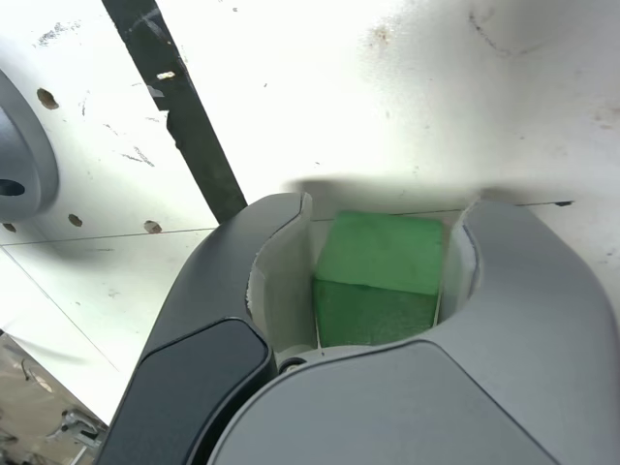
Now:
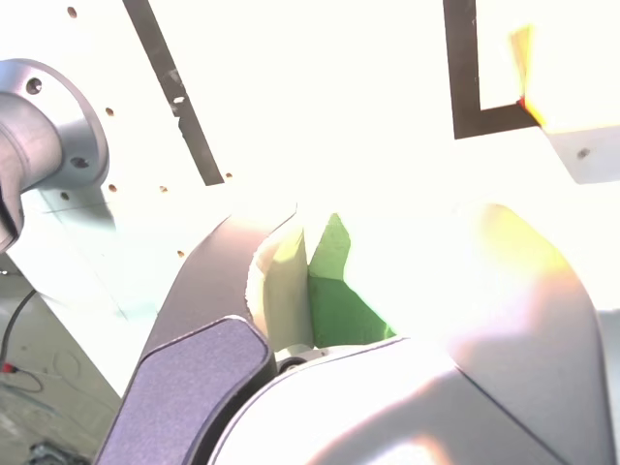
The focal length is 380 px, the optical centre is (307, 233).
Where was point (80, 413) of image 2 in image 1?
hidden
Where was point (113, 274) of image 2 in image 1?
[97, 326]
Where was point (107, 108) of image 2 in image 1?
[39, 91]
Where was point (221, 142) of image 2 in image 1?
[249, 156]
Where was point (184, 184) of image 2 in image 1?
[186, 221]
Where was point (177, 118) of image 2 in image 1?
[165, 113]
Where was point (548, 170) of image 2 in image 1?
out of view
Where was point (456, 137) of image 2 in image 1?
out of view
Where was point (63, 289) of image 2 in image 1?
[36, 334]
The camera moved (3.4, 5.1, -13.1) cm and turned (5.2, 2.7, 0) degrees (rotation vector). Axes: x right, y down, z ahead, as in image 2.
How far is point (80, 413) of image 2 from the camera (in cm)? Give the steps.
Same point in image 1: hidden, so can't triangulate
Depth ~ 247.7 cm
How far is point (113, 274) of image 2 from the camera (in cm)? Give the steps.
Same point in image 1: (97, 326)
Lens distortion: small
With the camera's turn undone = (97, 326) rotated by (-5.2, -2.7, 0) degrees = (67, 367)
Disparity in y = 367 - 274 = 93 px
Pixels from centre = 367 - 233 = 134 px
Depth = (focal length * move down - pixels from centre * move ahead) / disparity = (380 * 5.1 - 134 * (-13.1)) / 93 = (1938 - (-1755.4)) / 93 = 3693.4 / 93 = 39.7 cm
